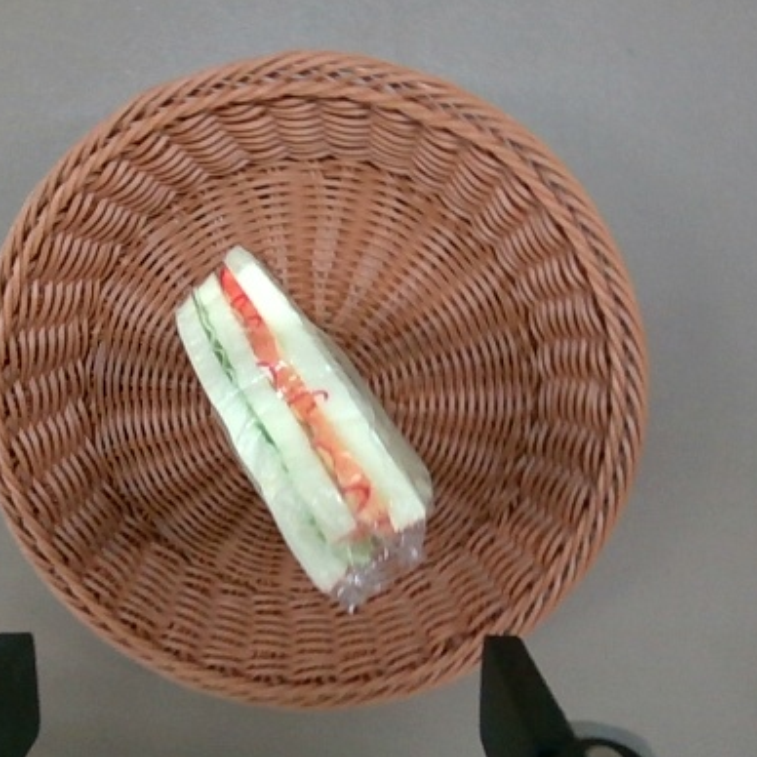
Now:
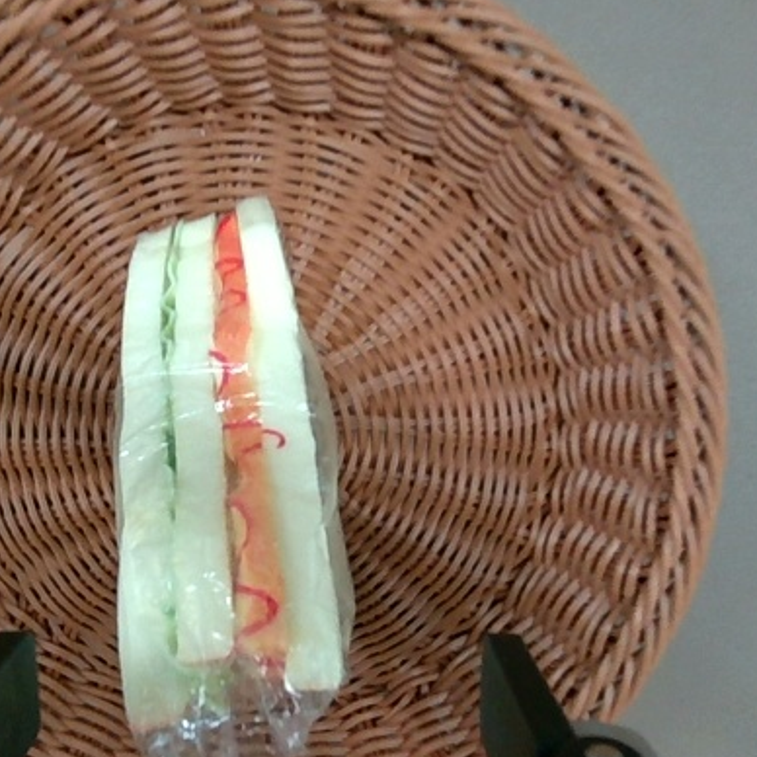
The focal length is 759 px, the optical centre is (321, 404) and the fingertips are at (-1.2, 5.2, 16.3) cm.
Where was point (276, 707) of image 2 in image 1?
[394, 543]
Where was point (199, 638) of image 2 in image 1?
[334, 527]
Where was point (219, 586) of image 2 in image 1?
[330, 493]
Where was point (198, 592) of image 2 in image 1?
[319, 502]
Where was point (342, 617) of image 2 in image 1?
[412, 476]
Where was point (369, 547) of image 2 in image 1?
[419, 425]
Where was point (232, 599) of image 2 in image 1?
[341, 497]
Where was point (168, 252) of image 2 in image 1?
[199, 313]
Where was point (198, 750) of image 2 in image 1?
[364, 585]
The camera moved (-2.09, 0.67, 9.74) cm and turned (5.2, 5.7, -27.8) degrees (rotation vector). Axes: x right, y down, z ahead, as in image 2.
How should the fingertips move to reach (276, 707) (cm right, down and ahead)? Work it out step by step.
Match in image 1: (394, 543)
Lens distortion: small
Corrected for the turn = (394, 543) rotated by (-5.2, -5.7, 27.8) degrees = (231, 613)
Shift in y = 613 - 707 = -94 px
Pixels from centre = 613 - 404 = 209 px
Depth = (focal length * move down - pixels from centre * move ahead) / shift = (759 * 0.67 - 209 * 9.74) / (-94) = (508.53 - 2035.66) / (-94) = -1527.13 / (-94) = 16.2 cm
Right of the camera = (x - centre x) * depth / focal length = (276 - 321) * 16.2 / 759 = -1.0 cm
Down from the camera = (y - centre y) * depth / focal length = (707 - 404) * 16.2 / 759 = 6.5 cm
Offset = (right, down, depth) - fingertips = (-1.0, 6.5, 16.2) - (-1.2, 5.2, 16.3) = (0.2, 1.3, -0.1) cm
Between the fingers? maybe
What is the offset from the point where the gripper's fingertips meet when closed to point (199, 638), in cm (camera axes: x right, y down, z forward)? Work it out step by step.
Match in image 1: (334, 527)
Lens distortion: small
Corrected for the turn = (334, 527) rotated by (-5.2, -5.7, 27.8) degrees = (184, 571)
Shift in y = 571 - 638 = -67 px
Pixels from centre = 571 - 404 = 167 px
Depth = (focal length * move down - pixels from centre * move ahead) / shift = (759 * 0.67 - 167 * 9.74) / (-67) = (508.53 - 1626.58) / (-67) = -1118.05 / (-67) = 16.7 cm
Right of the camera = (x - centre x) * depth / focal length = (199 - 321) * 16.7 / 759 = -2.7 cm
Down from the camera = (y - centre y) * depth / focal length = (638 - 404) * 16.7 / 759 = 5.1 cm
Offset = (right, down, depth) - fingertips = (-2.7, 5.1, 16.7) - (-1.2, 5.2, 16.3) = (-1.5, -0.1, 0.4) cm
Between the fingers? yes
